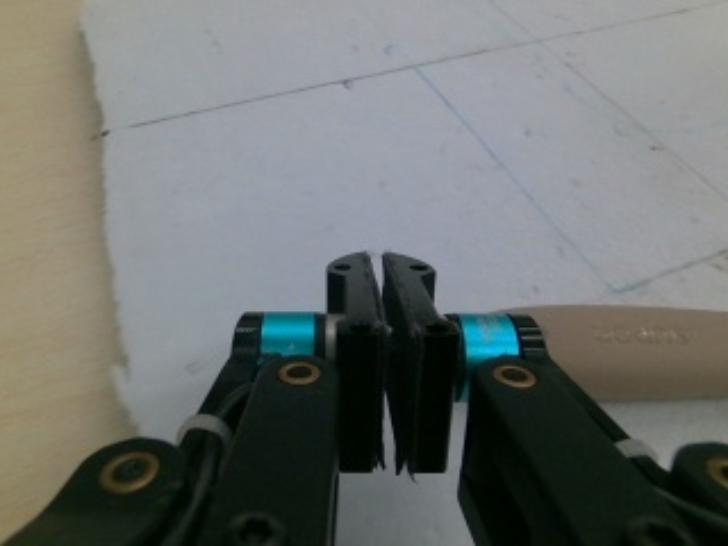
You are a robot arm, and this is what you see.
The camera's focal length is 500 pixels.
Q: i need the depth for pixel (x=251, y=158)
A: 17.9 centimetres, roughly.
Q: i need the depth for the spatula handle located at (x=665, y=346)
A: 12.3 centimetres, roughly.
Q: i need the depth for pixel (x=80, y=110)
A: 19.6 centimetres, roughly.
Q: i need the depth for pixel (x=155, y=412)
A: 12.1 centimetres, roughly.
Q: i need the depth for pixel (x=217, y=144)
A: 18.2 centimetres, roughly.
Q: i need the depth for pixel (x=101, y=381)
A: 12.8 centimetres, roughly.
